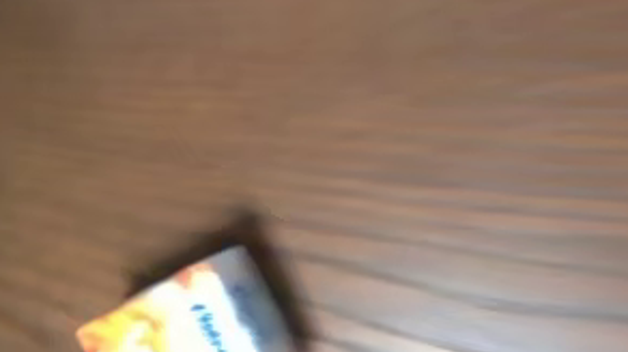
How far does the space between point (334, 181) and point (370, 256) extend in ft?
0.09

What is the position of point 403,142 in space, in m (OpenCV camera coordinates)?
(0.029, -0.011, 0.231)

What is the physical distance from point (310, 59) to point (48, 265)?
15.6 centimetres

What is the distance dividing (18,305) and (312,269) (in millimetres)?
156

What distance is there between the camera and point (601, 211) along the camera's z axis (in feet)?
0.68

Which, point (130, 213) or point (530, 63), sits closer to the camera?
point (530, 63)

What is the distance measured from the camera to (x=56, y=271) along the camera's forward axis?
0.30 m

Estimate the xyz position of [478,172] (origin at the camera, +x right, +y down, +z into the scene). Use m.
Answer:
(0.051, -0.001, 0.222)

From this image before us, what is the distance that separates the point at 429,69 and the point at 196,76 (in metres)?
0.09

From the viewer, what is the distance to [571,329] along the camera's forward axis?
0.22m

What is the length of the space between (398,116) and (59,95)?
0.15m

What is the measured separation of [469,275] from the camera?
0.23 m

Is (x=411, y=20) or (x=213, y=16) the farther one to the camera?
(x=213, y=16)

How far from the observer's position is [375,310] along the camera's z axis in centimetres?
24.2

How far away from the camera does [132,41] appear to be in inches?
10.67

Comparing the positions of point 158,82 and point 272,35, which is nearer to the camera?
point 272,35

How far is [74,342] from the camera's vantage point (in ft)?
1.00

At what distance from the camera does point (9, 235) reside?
0.31 m

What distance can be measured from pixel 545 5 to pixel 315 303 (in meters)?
0.12

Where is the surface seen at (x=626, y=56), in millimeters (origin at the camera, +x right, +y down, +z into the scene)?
(88, -33, 201)

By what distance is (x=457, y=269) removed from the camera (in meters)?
0.23

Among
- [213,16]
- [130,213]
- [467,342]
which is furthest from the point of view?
[130,213]

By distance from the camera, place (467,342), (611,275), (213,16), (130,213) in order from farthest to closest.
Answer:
(130,213) > (213,16) > (467,342) > (611,275)
